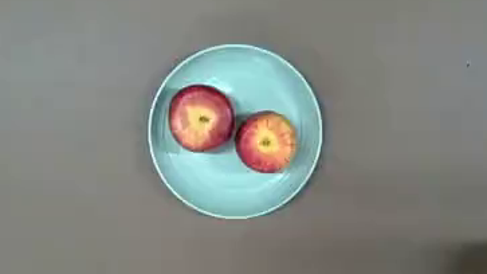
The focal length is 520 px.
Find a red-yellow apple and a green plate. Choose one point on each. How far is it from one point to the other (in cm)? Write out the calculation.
Red-yellow apple: at (200, 109), depth: about 54.3 cm
Green plate: at (212, 183), depth: about 61.5 cm
Gap across the image: about 7.8 cm
Depth gap = 61.5 - 54.3 = 7.2 cm
Total distance = sqrt(gap across the image^2 + depth gap^2) = sqrt(7.8^2 + 7.2^2) = 10.6 cm
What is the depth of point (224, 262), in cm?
64.0
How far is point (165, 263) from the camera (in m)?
0.638
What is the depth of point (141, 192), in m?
0.627
